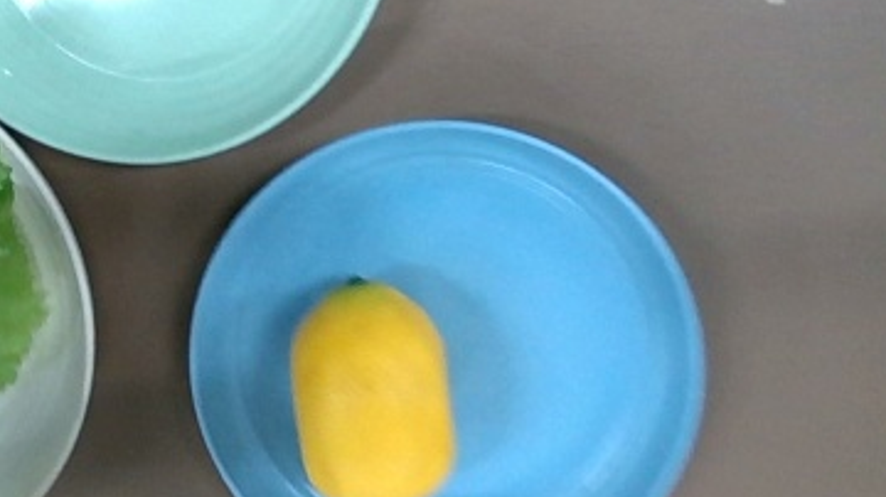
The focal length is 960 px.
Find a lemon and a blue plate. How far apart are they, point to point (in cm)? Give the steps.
Lemon: at (372, 394), depth ≈ 32.8 cm
Blue plate: at (582, 321), depth ≈ 37.1 cm
Gap across the image ≈ 8.2 cm
Depth gap = 37.1 - 32.8 = 4.3 cm
Total distance = √(gap across the image² + depth gap²) = √(8.2² + 4.3²) = 9.3 cm
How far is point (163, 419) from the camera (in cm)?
40.5
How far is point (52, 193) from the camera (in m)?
0.391
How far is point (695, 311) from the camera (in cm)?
35.5
